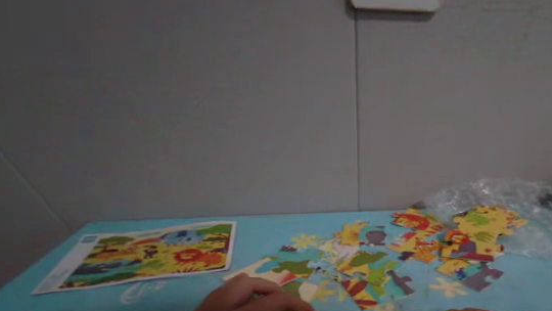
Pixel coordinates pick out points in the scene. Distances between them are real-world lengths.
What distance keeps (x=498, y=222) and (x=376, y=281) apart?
7.50 inches

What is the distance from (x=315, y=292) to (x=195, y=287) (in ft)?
0.40

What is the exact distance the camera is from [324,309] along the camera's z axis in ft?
0.83

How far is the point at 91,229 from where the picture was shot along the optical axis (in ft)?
1.61

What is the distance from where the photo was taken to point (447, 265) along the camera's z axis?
283 mm

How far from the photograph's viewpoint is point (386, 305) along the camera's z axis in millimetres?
241

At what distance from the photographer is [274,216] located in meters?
0.47

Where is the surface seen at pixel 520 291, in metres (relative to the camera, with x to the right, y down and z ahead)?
(0.229, 0.161, 0.226)

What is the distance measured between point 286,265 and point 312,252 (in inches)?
1.53

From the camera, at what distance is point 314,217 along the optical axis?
0.45 metres

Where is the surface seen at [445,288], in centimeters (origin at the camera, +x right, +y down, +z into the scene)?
(15.9, 16.2, 25.0)

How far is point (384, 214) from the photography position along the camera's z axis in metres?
0.43

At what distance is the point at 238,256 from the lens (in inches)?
14.48

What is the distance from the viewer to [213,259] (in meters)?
0.37

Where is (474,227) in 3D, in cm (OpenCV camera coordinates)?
(23.4, 10.2, 32.8)
